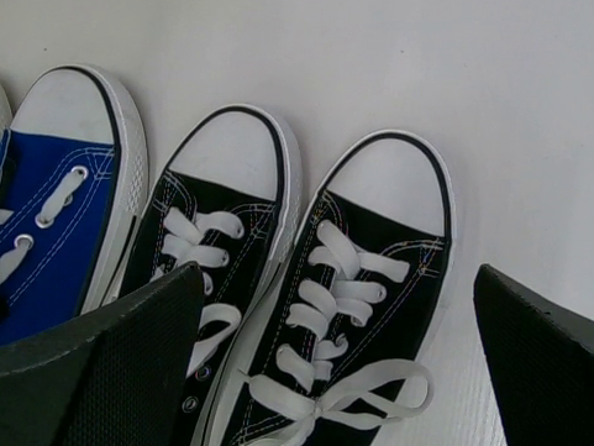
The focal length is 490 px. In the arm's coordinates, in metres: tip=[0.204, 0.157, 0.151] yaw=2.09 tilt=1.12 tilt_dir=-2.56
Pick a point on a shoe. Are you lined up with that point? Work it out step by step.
Shoe: at (320, 361)
Going straight down, the gripper lands at: (363, 300)
Gap right in the picture ≈ -0.018 m
Gap up in the picture ≈ -0.028 m
Picture right, in the arm's axes = (cos(yaw), sin(yaw)) = (cos(2.09), sin(2.09)) = (-0.496, 0.868)
Picture up, in the arm's axes = (-sin(yaw), cos(yaw)) = (-0.868, -0.496)
Move = gap right × picture right + gap up × picture up = -0.018 × (-0.496, 0.868) + (-0.028) × (-0.868, -0.496) = (0.033, -0.002) m
Target = tip + move = (0.204, 0.157) + (0.033, -0.002) = (0.237, 0.155) m
Distance to move = √(0.033² + (-0.002)²) = 0.033 m
Lined up (within 0.02 m)? 0.033 ≥ 0.02, so no
